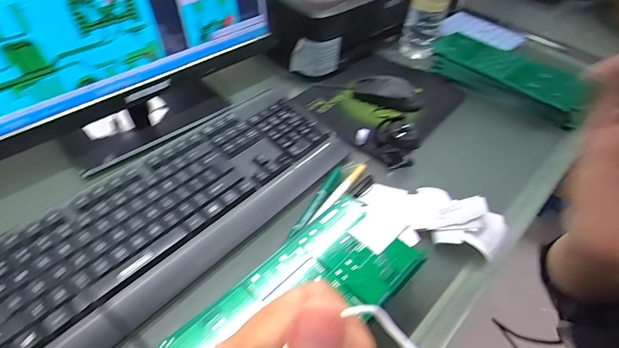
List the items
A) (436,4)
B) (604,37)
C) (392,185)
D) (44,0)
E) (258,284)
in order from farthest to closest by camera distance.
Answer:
1. (604,37)
2. (436,4)
3. (392,185)
4. (44,0)
5. (258,284)

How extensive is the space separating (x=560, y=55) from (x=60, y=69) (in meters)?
0.86

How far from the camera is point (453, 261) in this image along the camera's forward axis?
1.341 ft

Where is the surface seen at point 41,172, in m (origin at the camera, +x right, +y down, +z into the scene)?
(-0.350, -0.002, 0.473)

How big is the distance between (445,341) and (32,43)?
0.52 meters

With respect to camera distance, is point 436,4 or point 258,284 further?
point 436,4

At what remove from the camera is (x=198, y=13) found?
472mm

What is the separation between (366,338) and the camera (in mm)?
137

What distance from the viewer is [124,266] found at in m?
0.34

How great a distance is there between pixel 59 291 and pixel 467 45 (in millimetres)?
666

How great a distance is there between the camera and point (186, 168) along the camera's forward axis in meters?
0.43

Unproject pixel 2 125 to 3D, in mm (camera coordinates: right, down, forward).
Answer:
(-321, -51, 380)

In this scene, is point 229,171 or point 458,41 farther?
point 458,41

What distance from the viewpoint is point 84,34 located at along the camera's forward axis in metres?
0.40

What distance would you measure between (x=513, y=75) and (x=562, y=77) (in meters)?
0.07

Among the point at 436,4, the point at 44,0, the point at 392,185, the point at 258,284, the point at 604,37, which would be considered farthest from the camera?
the point at 604,37

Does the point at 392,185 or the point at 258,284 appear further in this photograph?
the point at 392,185

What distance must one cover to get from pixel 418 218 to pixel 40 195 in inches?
18.27

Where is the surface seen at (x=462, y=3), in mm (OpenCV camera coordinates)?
(351, -391, 837)

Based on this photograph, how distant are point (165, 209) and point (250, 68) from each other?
0.34m

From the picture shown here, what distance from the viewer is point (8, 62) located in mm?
362

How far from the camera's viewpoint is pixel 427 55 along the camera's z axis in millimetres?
678

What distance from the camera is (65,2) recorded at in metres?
0.37
